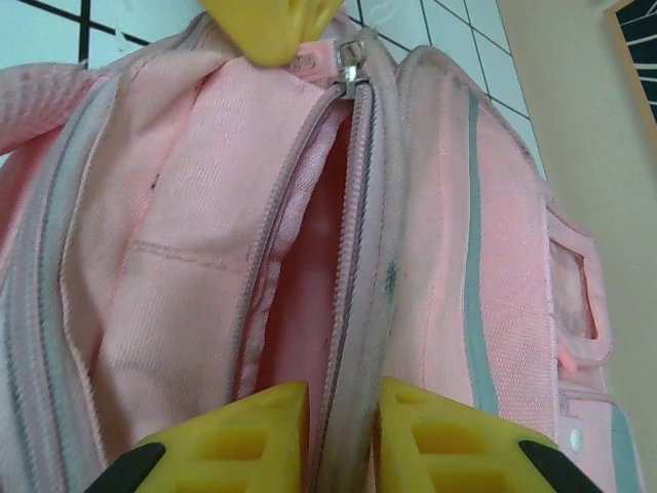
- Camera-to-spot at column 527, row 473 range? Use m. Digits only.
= 0.055
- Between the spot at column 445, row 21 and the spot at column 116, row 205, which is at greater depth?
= spot at column 445, row 21
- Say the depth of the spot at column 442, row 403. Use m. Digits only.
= 0.076
